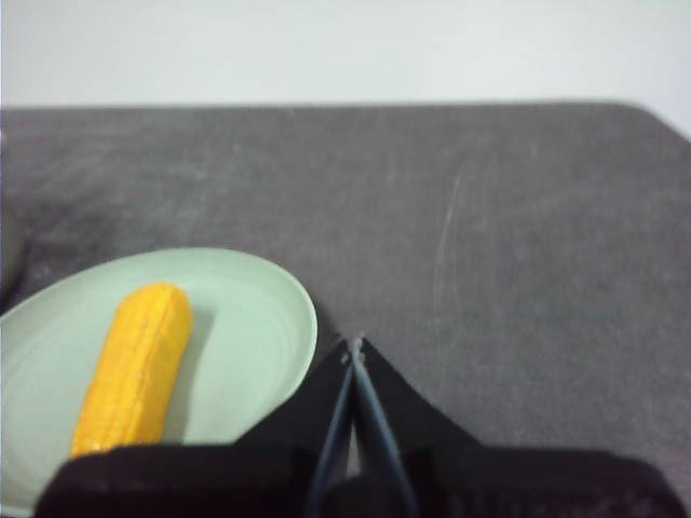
depth at the spot at (322, 438): 8.2 centimetres
larger camera distance the plate @ (259, 323) or the corn @ (136, 368): The plate
more distant: the spot at (390, 28) or the spot at (118, 186): The spot at (390, 28)
camera proximity the spot at (626, 225) vs the spot at (280, 128): The spot at (626, 225)
